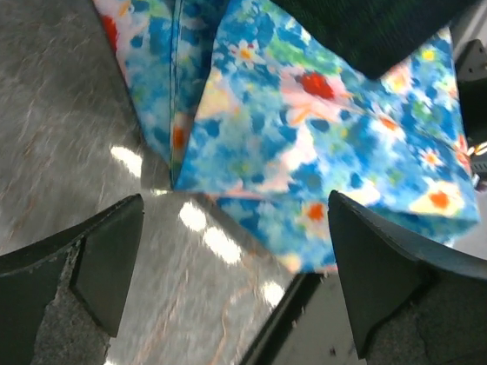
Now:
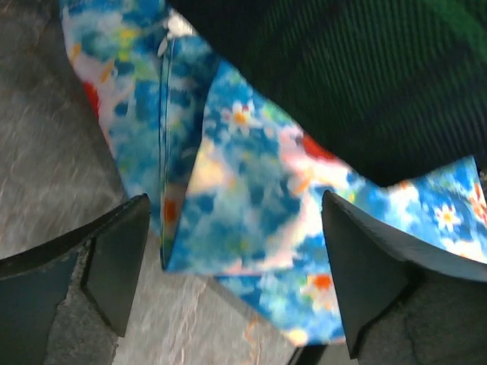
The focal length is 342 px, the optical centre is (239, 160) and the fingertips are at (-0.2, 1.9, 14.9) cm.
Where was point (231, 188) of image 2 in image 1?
[235, 115]
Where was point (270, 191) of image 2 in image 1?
[271, 120]
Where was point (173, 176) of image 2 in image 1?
[182, 107]
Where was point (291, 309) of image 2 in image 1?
[286, 235]
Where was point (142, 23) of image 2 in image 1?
out of view
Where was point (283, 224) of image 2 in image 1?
[280, 151]
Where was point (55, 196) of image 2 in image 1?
[75, 121]
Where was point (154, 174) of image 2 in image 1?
[165, 103]
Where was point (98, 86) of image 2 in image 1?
[117, 20]
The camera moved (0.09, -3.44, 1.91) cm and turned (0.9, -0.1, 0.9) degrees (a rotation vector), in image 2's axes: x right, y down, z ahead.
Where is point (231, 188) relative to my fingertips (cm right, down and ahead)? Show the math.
In image 1: (235, 115)
Lens distortion: small
Corrected for the turn = (235, 115) rotated by (-0.9, 0.1, -0.9) degrees = (235, 121)
Shift in y = 121 − 188 = -67 px
Pixels from centre = 121 − 160 = -39 px
Depth = (focal length × move down − pixels from centre × move ahead) ÷ shift = (342 × (-3.44) − (-39) × 1.91) ÷ (-67) = (-1176.48 − (-74.49)) ÷ (-67) = -1101.99 ÷ (-67) = 16.4 cm
Right of the camera = (x − centre x) × depth ÷ focal length = (231 − 239) × 16.4 ÷ 342 = -0.4 cm
Down from the camera = (y − centre y) × depth ÷ focal length = (188 − 160) × 16.4 ÷ 342 = 1.3 cm
Offset = (right, down, depth) − fingertips = (-0.4, 1.3, 16.4) − (-0.2, 1.9, 14.9) = (-0.2, -0.6, 1.5) cm
If I closed now, would that point be between the fingertips? maybe
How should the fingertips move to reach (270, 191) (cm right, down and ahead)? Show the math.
In image 1: (271, 120)
Lens distortion: small
Corrected for the turn = (271, 120) rotated by (-0.9, 0.1, -0.9) degrees = (271, 125)
Shift in y = 125 − 191 = -66 px
Pixels from centre = 125 − 160 = -35 px
Depth = (focal length × move down − pixels from centre × move ahead) ÷ shift = (342 × (-3.44) − (-35) × 1.91) ÷ (-66) = (-1176.48 − (-66.85)) ÷ (-66) = -1109.63 ÷ (-66) = 16.8 cm
Right of the camera = (x − centre x) × depth ÷ focal length = (270 − 239) × 16.8 ÷ 342 = 1.5 cm
Down from the camera = (y − centre y) × depth ÷ focal length = (191 − 160) × 16.8 ÷ 342 = 1.5 cm
Offset = (right, down, depth) − fingertips = (1.5, 1.5, 16.8) − (-0.2, 1.9, 14.9) = (1.7, -0.4, 1.9) cm
If I closed now, would that point be between the fingertips? maybe
